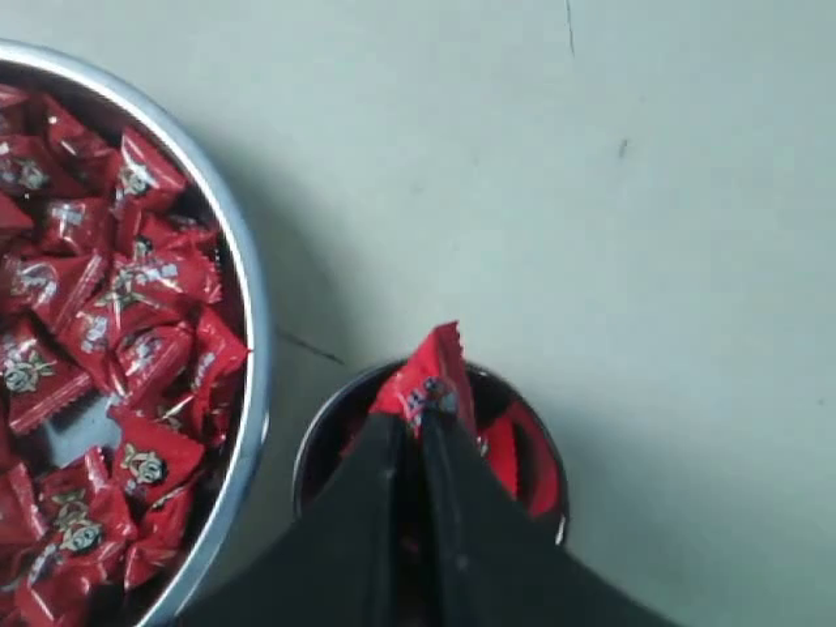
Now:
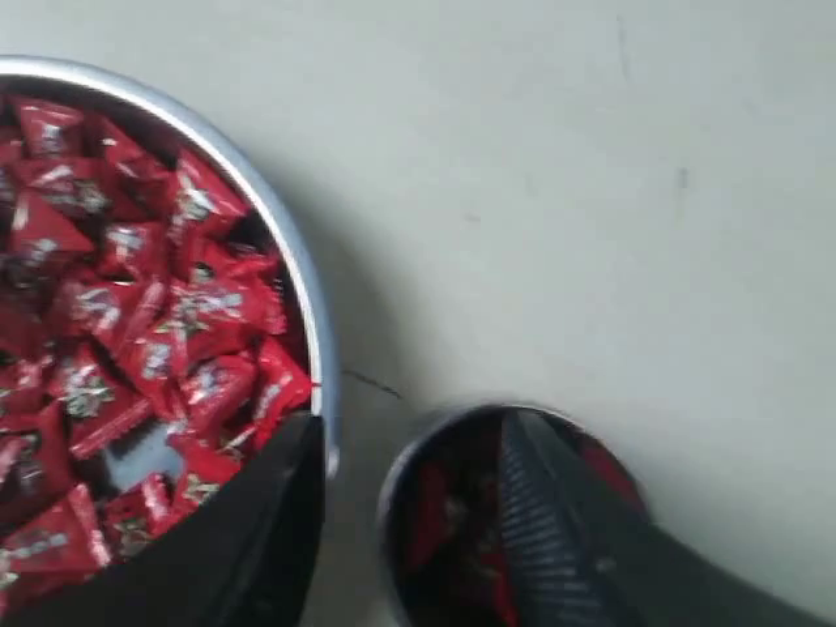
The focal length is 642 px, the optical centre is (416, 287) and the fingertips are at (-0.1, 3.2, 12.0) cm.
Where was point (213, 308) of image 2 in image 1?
[149, 279]
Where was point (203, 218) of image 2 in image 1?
[144, 193]
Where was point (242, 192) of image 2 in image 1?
[182, 166]
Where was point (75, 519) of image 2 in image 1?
[12, 495]
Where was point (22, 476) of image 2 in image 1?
out of view
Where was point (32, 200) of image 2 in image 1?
out of view
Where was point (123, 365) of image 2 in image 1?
[62, 339]
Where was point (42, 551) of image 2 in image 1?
out of view
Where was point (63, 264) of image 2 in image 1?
[4, 241]
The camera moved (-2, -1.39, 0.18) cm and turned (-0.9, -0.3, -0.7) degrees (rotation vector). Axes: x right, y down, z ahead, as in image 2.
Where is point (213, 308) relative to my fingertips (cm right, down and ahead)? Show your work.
In image 1: (149, 279)
Lens distortion: small
Without the rotation = (149, 279) rotated by (0.9, 0.3, 0.7) degrees = (153, 266)
Shift in x = 153 - 213 = -60 px
Pixels from centre = 153 - 416 = -263 px
Depth = (focal length * move right - pixels from centre * move ahead) / shift = (642 * (-2) - (-263) * 0.18) / (-60) = (-1284 - (-47.34)) / (-60) = -1236.66 / (-60) = 20.6 cm
Right of the camera = (x - centre x) * depth / focal length = (213 - 416) * 20.6 / 642 = -6.5 cm
Down from the camera = (y - centre y) * depth / focal length = (308 - 287) * 20.6 / 642 = 0.7 cm
From the fingertips = (right, down, depth) - fingertips = (-6.5, 0.7, 20.6) - (-0.1, 3.2, 12.0) = (-6.4, -2.5, 8.6) cm
Between the fingers? no
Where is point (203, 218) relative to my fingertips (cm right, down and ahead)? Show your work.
In image 1: (144, 193)
Lens distortion: small
Without the rotation = (144, 193) rotated by (0.9, 0.3, 0.7) degrees = (149, 180)
Shift in x = 149 - 203 = -54 px
Pixels from centre = 149 - 416 = -267 px
Depth = (focal length * move right - pixels from centre * move ahead) / shift = (642 * (-2) - (-267) * 0.18) / (-54) = (-1284 - (-48.06)) / (-54) = -1235.94 / (-54) = 22.9 cm
Right of the camera = (x - centre x) * depth / focal length = (203 - 416) * 22.9 / 642 = -7.6 cm
Down from the camera = (y - centre y) * depth / focal length = (218 - 287) * 22.9 / 642 = -2.5 cm
From the fingertips = (right, down, depth) - fingertips = (-7.6, -2.5, 22.9) - (-0.1, 3.2, 12.0) = (-7.5, -5.7, 10.9) cm
Between the fingers? no
